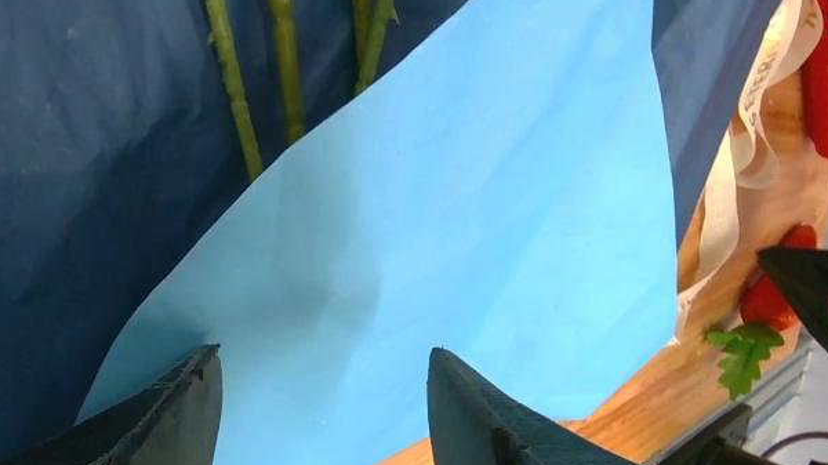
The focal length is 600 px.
Question: Would a 34 centimetres advance of the TCP along its approach vector fall short of the cream woven ribbon near (745, 166)?
Answer: No.

Question: Gripper needs to go left or right to reach the cream woven ribbon near (745, 166)?
Answer: Right.

Question: What's the left-right separation from the fingertips to the blue paper near (522, 282)? Write numbers in words.
Answer: Right by eight centimetres.

Question: Estimate depth: the blue paper near (522, 282). Write numbers in words.
Answer: Twenty-three centimetres.

